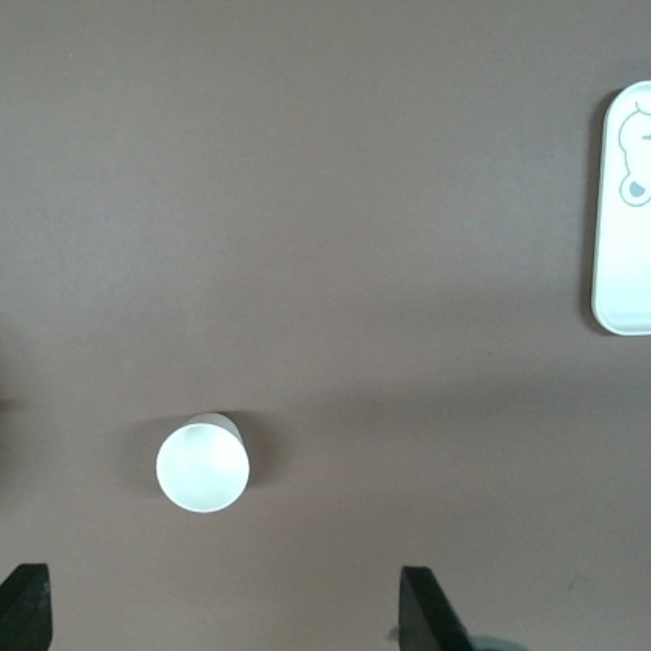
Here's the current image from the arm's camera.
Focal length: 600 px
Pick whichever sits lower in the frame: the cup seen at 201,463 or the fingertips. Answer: The fingertips
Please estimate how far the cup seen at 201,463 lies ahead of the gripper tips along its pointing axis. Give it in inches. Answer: About 13 in
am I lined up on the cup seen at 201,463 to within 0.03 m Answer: No
